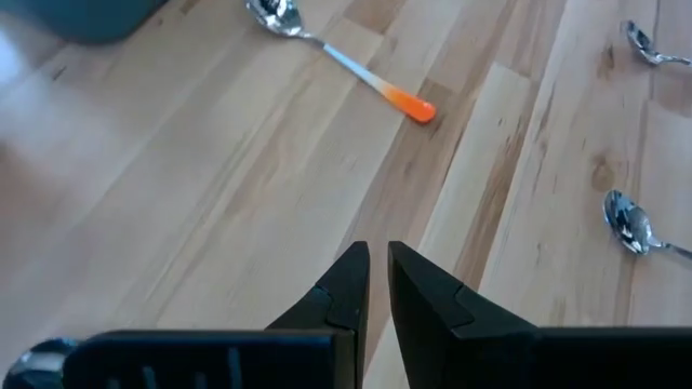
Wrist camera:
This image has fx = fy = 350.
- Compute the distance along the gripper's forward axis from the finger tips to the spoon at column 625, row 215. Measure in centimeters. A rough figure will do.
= 12
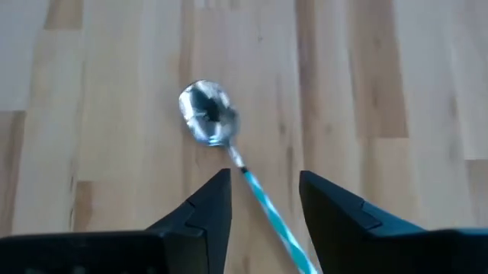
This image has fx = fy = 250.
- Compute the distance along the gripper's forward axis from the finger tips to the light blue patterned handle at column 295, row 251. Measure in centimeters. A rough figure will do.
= 4
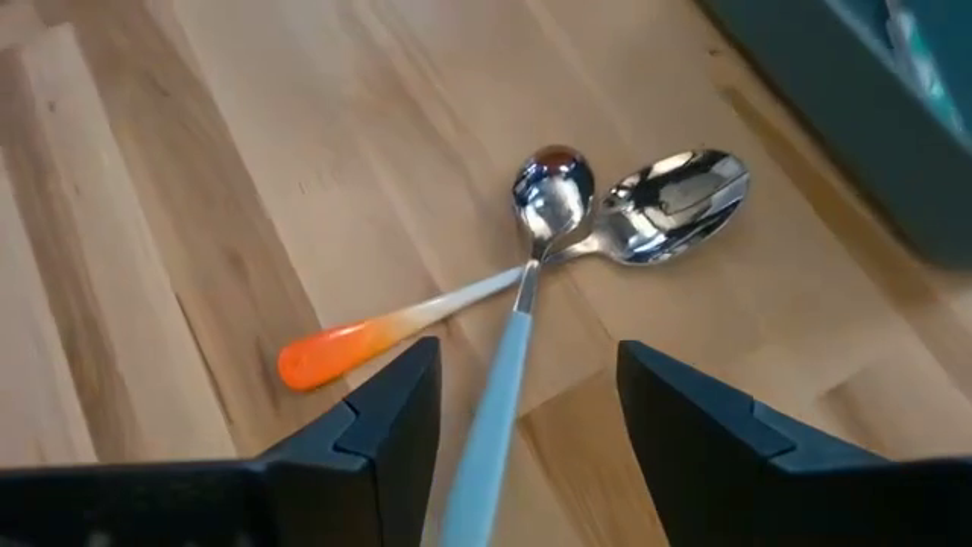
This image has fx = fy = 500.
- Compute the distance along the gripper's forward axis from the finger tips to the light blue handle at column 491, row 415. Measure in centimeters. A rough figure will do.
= 4
